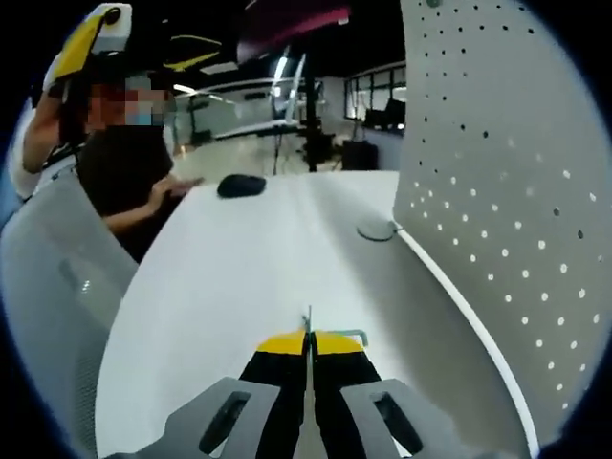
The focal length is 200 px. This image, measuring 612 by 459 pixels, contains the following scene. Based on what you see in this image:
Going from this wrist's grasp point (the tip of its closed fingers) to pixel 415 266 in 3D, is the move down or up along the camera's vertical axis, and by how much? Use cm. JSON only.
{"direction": "up", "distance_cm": 2.2}

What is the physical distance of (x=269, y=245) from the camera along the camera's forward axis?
0.236 m

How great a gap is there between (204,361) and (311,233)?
0.190 metres

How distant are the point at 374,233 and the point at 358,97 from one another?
5335 mm

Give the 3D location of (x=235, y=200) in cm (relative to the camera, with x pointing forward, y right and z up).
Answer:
(34.6, -13.4, 6.6)

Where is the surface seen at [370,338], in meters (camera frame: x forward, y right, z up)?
(0.138, 0.047, -0.079)

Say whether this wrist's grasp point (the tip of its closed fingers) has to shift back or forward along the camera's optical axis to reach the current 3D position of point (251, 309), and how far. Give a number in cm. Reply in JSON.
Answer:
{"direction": "forward", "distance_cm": 3.3}

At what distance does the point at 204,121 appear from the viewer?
4.145m

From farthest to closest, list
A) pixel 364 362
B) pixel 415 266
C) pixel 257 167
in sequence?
pixel 257 167, pixel 415 266, pixel 364 362

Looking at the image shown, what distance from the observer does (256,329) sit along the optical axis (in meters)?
0.145

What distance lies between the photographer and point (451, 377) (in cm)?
9.6

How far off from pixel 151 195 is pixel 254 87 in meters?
5.247

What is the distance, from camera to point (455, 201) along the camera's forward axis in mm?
150

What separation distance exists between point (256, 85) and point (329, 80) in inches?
73.74

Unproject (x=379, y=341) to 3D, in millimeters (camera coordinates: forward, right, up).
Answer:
(134, 53, -81)

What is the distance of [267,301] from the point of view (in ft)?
0.554

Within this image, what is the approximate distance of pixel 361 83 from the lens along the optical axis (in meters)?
4.044

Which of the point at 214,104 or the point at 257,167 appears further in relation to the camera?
the point at 214,104

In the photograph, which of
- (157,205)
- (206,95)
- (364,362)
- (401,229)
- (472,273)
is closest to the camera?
(364,362)

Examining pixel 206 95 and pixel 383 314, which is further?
pixel 206 95

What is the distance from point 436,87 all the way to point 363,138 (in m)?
2.553

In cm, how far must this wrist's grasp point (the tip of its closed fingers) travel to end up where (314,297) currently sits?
4.6

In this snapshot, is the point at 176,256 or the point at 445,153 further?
the point at 176,256

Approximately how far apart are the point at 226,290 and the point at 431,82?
0.960 feet

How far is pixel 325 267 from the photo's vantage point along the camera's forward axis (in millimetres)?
206

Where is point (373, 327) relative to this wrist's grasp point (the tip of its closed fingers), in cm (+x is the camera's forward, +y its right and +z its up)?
(1.8, 4.0, -1.8)

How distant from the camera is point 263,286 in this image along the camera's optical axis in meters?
0.183
